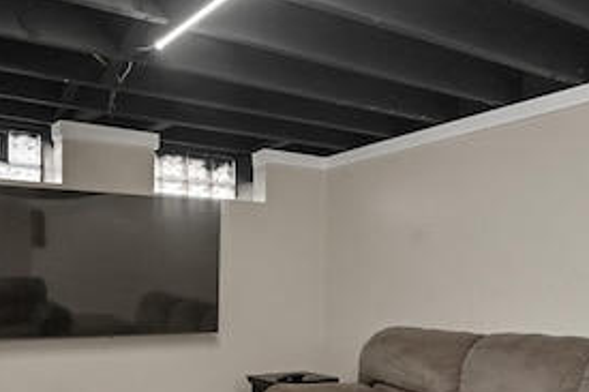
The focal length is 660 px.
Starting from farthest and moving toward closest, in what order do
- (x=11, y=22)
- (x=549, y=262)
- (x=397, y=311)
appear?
1. (x=397, y=311)
2. (x=549, y=262)
3. (x=11, y=22)

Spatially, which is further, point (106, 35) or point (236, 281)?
point (236, 281)

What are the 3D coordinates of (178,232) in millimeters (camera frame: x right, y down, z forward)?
(-757, 242, 4206)

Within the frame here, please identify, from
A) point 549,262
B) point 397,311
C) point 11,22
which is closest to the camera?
point 11,22

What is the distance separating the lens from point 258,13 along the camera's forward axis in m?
2.81

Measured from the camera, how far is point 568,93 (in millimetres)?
3613

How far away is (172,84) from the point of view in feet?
11.4

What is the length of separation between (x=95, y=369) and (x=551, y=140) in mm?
2882

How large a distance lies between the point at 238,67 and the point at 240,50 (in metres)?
0.08

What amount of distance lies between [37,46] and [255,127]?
151 cm

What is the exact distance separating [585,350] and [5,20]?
292 cm

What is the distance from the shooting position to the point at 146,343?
409 centimetres

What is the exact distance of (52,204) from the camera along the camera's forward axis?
12.1 feet

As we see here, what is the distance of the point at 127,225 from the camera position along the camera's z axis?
399cm

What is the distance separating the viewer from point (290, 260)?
484cm

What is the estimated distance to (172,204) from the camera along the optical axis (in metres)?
4.20

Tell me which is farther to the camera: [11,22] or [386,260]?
[386,260]

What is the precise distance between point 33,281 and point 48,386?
647mm

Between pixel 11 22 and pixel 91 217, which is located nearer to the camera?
pixel 11 22

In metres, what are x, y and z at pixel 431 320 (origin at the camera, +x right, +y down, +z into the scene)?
(0.84, 0.79, 4.13)

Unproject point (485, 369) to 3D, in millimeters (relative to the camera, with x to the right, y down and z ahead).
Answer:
(969, 902, 3411)

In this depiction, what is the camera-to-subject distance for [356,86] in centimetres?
360

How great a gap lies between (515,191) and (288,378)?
1.82 m
